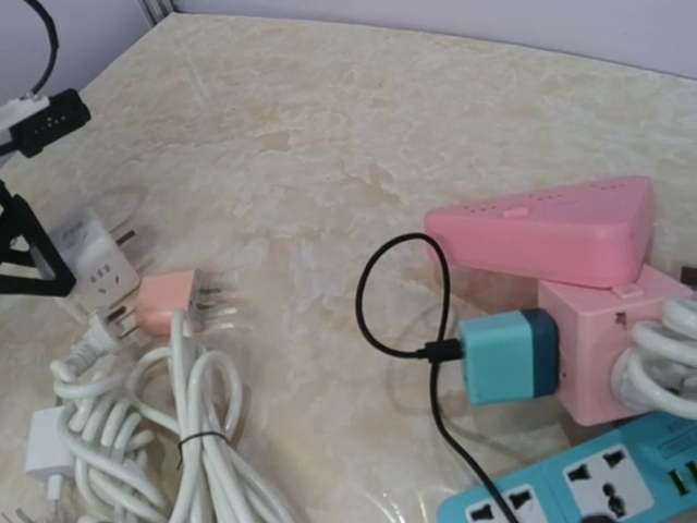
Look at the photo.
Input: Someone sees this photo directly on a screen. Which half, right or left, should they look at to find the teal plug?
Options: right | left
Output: right
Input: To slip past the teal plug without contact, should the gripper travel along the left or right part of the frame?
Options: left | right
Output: left
